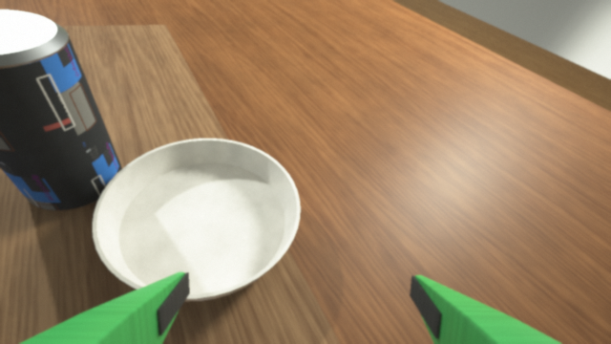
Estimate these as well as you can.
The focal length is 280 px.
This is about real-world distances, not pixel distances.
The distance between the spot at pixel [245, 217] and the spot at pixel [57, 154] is 131 millimetres.
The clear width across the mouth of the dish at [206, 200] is 137 millimetres.
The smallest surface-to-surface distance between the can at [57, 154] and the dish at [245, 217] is 13 millimetres.
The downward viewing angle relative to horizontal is 45°.
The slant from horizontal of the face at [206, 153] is 72°.
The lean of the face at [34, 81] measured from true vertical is 0°.
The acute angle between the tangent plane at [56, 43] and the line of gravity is 44°.
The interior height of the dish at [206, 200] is 23 millimetres.
